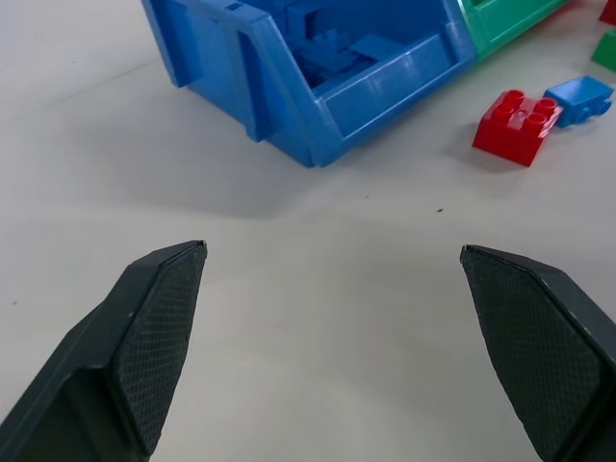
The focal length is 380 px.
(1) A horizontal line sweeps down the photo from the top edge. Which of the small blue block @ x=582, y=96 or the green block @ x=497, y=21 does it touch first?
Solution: the green block
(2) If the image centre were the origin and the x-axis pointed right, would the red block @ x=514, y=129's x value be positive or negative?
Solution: positive
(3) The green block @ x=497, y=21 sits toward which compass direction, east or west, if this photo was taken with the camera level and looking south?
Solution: west
